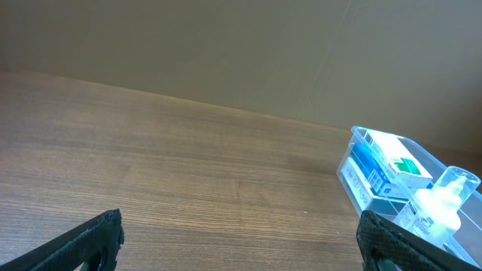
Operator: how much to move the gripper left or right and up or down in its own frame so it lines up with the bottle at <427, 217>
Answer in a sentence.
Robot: The in-plane displacement from the gripper axis to the bottle at <427, 217> amounts to 21.5 cm to the right and 13.5 cm down.
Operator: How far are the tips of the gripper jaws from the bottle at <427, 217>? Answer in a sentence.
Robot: The gap between the jaw tips and the bottle at <427, 217> is about 29.0 cm.
